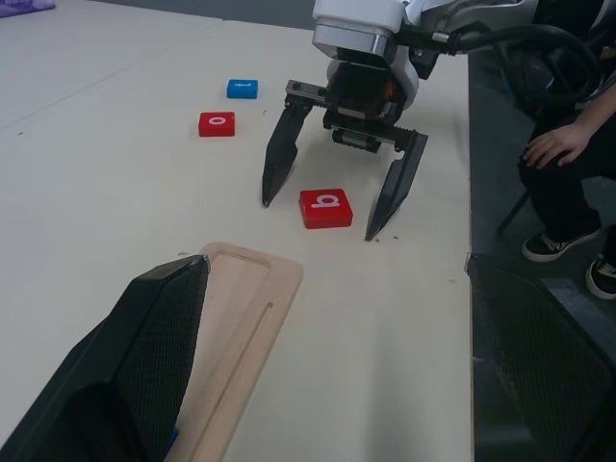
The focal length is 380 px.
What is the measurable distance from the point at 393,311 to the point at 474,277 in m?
0.104

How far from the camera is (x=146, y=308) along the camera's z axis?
0.225 ft

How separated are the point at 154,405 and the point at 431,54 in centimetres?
26.6

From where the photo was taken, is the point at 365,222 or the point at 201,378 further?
the point at 365,222

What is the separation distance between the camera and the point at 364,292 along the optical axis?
8.17 inches

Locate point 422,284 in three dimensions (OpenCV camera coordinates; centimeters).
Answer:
(6.4, 2.8, 21.3)

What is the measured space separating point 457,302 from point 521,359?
0.436ft

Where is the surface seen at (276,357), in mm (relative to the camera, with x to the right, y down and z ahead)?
(-14, 57, 176)

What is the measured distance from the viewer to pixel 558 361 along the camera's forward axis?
68 mm

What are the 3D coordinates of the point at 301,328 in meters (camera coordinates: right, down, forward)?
(-0.003, 0.047, 0.189)

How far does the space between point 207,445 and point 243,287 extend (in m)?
0.079

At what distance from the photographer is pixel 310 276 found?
21.4cm

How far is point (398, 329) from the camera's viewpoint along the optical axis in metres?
0.191

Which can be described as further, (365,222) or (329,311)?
(365,222)

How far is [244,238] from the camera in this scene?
235mm

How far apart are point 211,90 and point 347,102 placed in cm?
22.6

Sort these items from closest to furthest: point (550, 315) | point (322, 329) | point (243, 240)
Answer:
point (550, 315), point (322, 329), point (243, 240)

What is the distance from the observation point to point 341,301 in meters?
0.202

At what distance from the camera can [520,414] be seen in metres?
0.078

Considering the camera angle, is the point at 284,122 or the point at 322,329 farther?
the point at 284,122

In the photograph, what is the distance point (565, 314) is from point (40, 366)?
19.8 cm

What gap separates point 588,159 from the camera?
961mm

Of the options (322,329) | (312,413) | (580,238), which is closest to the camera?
(312,413)
